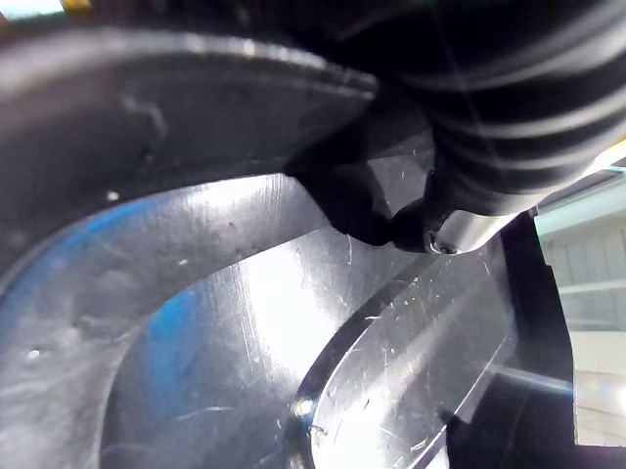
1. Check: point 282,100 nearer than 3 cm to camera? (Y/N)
N
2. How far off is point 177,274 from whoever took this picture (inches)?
3.2 in
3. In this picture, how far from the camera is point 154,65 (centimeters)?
5.3 cm
